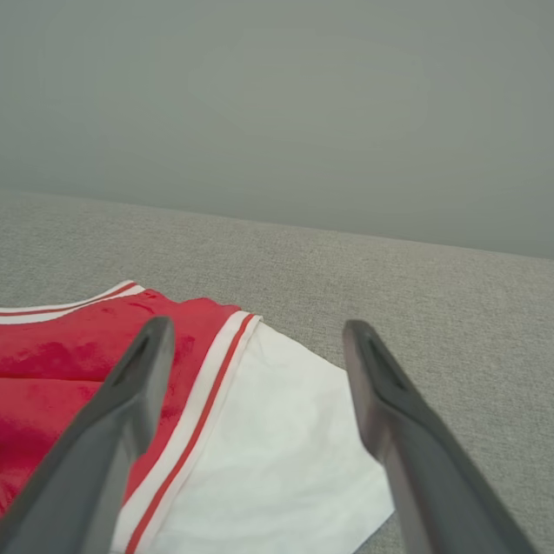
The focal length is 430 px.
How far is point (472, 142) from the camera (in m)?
0.48
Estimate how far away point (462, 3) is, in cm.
40.9
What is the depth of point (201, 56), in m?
0.51
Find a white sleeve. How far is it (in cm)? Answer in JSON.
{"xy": [283, 503], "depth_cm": 18.4}
